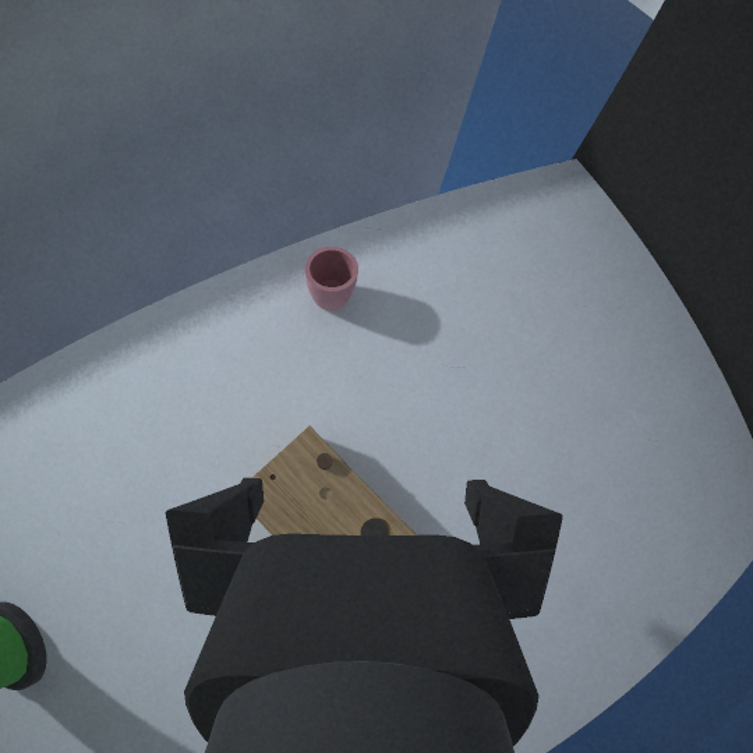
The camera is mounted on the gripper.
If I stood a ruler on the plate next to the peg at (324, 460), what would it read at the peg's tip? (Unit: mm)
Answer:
9
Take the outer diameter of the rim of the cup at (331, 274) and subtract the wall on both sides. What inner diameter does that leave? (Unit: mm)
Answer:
38
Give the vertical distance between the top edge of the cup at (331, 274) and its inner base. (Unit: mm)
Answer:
44
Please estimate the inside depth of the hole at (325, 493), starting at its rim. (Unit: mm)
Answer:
3
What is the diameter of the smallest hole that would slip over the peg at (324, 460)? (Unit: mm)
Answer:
12
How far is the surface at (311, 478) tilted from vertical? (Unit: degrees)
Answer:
90
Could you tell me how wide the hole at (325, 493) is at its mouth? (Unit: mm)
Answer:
9
